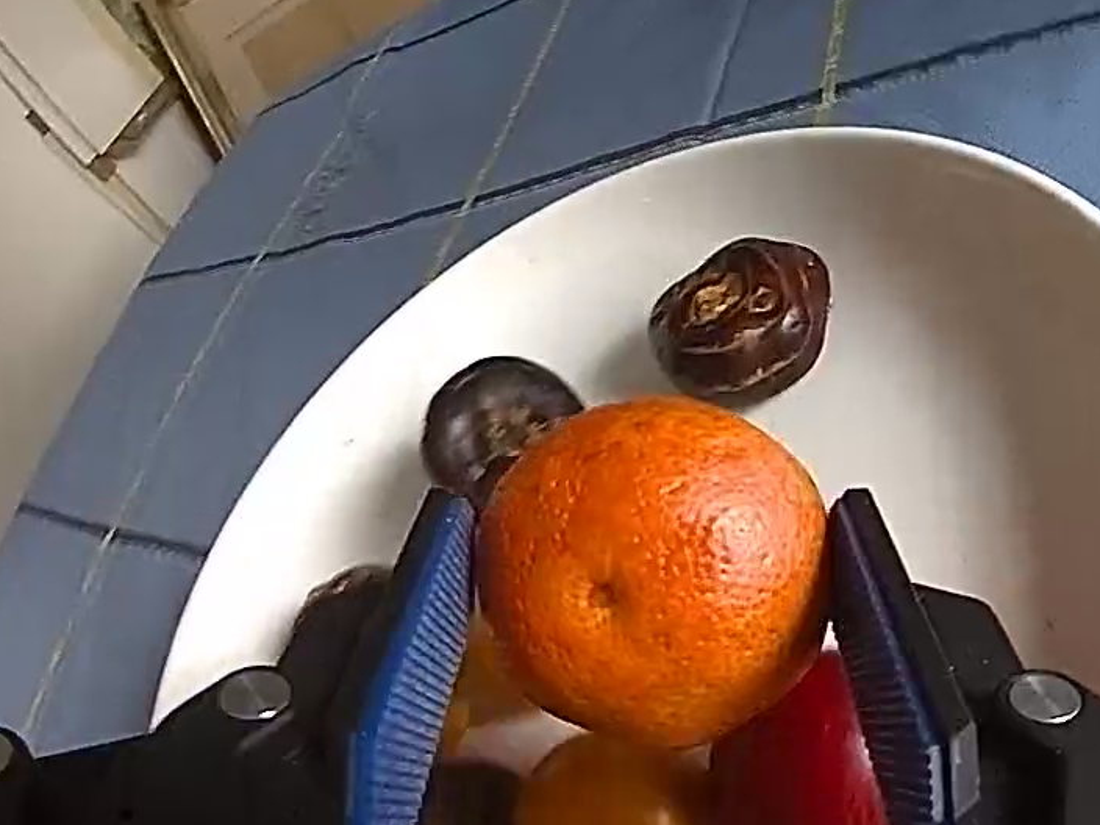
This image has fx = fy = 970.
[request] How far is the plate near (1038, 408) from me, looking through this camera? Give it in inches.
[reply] roughly 6.9 inches
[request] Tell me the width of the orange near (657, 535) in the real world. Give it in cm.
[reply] roughly 4.3 centimetres
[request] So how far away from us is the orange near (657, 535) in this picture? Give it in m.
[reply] roughly 0.108 metres
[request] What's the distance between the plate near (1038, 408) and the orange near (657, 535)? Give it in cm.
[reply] roughly 10.1 centimetres
